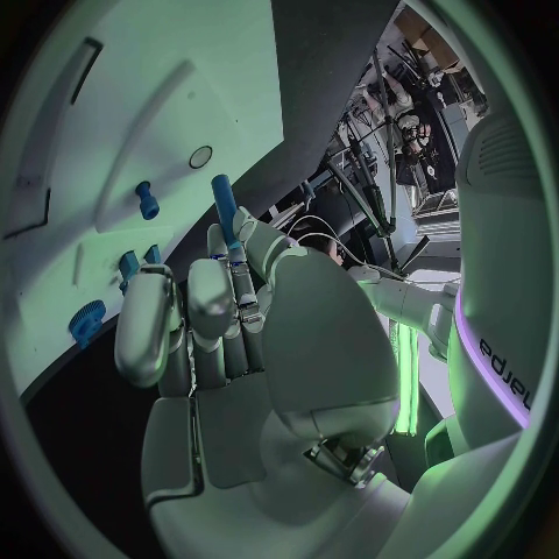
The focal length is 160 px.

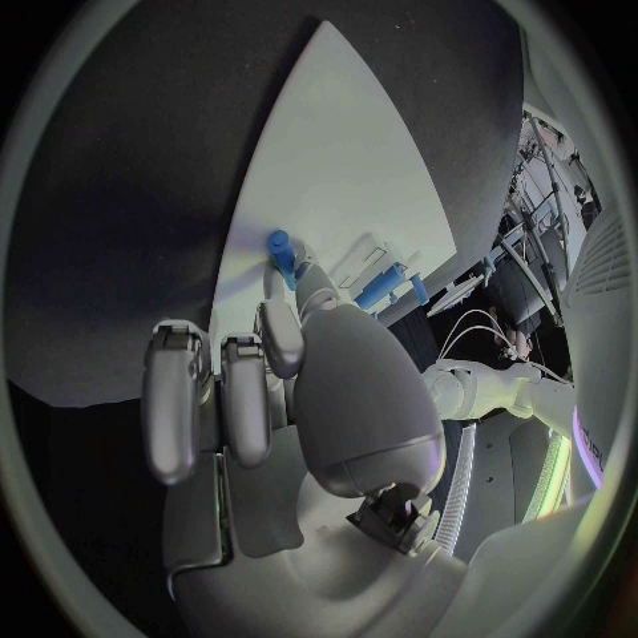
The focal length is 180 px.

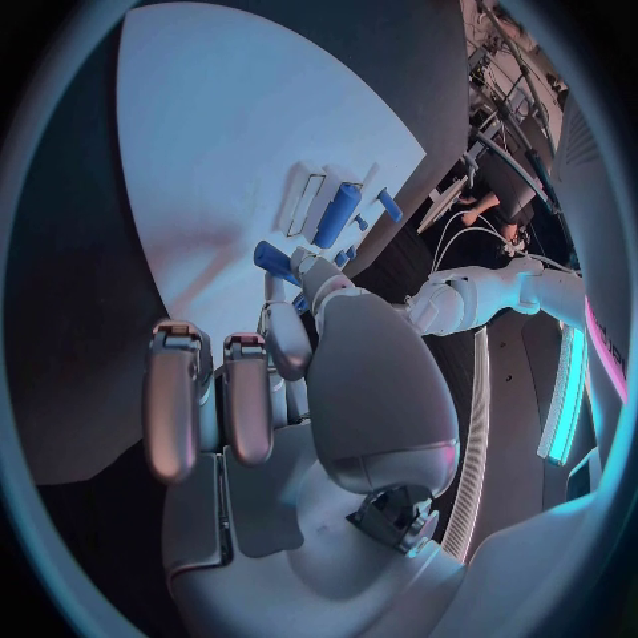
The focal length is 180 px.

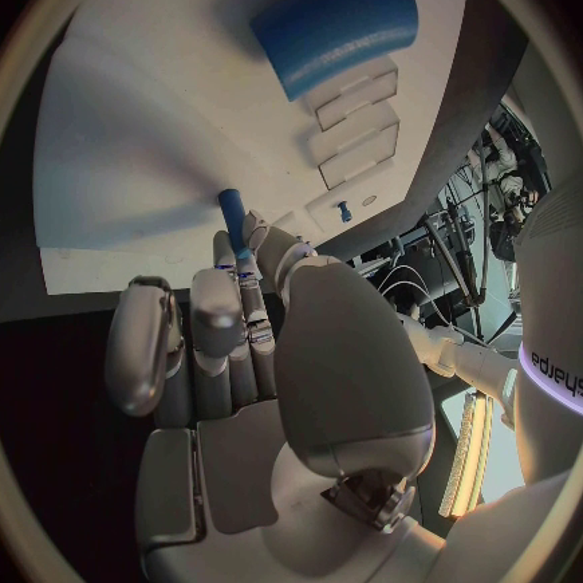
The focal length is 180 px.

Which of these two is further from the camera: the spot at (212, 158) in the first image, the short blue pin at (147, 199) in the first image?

The spot at (212, 158) in the first image sits farther back.

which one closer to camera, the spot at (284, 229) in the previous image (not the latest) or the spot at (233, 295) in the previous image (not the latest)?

The spot at (284, 229) in the previous image (not the latest) is nearer the lens.

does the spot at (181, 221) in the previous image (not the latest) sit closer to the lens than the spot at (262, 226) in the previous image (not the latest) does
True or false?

true

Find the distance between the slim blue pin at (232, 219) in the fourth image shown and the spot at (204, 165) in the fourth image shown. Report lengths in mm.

They're about 36 mm apart.

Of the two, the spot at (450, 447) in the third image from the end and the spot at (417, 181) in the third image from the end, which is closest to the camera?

The spot at (417, 181) in the third image from the end is closer.

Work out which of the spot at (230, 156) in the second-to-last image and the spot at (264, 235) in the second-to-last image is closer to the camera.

The spot at (230, 156) in the second-to-last image is closer.

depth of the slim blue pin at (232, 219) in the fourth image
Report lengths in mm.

About 116 mm.

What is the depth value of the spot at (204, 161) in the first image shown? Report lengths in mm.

Depth: 121 mm.

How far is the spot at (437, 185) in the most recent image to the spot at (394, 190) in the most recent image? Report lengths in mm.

Somewhere around 160 mm.

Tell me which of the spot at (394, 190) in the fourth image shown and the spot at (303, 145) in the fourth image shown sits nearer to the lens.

the spot at (303, 145) in the fourth image shown

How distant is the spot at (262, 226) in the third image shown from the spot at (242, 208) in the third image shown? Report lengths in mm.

Around 29 mm.

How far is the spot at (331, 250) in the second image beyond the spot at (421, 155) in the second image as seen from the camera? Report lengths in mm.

The gap is 54 mm.

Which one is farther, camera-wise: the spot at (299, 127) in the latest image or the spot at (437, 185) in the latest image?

The spot at (437, 185) in the latest image sits farther back.

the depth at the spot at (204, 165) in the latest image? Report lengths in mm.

That's 99 mm.

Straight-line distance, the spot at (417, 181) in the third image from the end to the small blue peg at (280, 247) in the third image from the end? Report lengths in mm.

Close to 113 mm.

